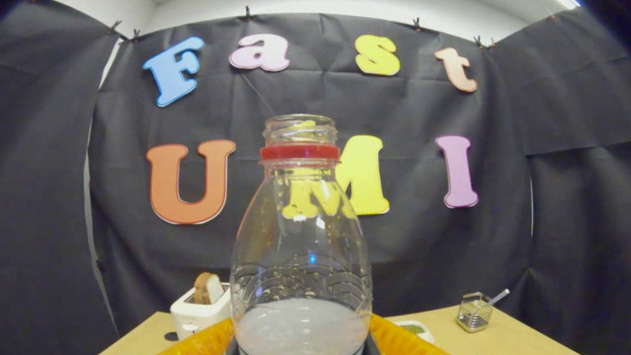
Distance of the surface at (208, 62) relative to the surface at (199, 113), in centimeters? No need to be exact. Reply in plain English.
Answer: The estimated distance from the surface at (208, 62) to the surface at (199, 113) is 26 centimetres.
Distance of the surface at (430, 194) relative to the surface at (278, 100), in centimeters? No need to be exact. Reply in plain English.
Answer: The estimated distance from the surface at (430, 194) to the surface at (278, 100) is 61 centimetres.
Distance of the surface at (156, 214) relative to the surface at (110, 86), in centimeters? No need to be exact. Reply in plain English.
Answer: The estimated distance from the surface at (156, 214) to the surface at (110, 86) is 67 centimetres.
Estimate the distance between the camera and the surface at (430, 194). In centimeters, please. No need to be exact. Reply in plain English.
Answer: The camera sees the surface at (430, 194) at a depth of 80 centimetres.
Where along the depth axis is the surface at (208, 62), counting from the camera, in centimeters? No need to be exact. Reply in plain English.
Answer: The surface at (208, 62) appears at a camera distance of 84 centimetres.
